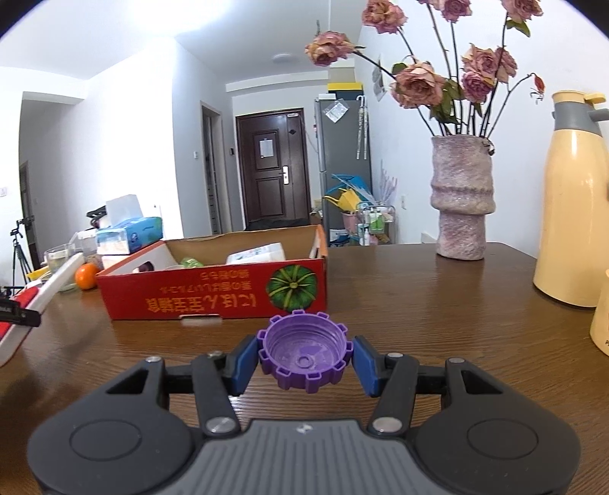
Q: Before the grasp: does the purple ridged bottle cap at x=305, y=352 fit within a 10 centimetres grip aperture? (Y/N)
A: Y
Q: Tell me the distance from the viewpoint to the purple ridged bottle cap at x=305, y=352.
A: About 14.7 centimetres
